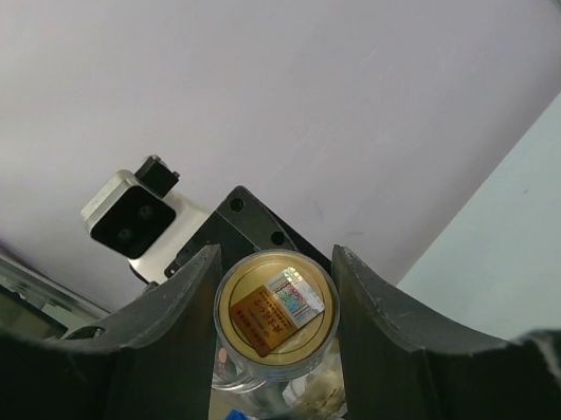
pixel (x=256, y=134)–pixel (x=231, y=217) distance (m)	0.534
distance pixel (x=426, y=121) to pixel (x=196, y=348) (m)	0.800
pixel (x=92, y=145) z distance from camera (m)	0.709
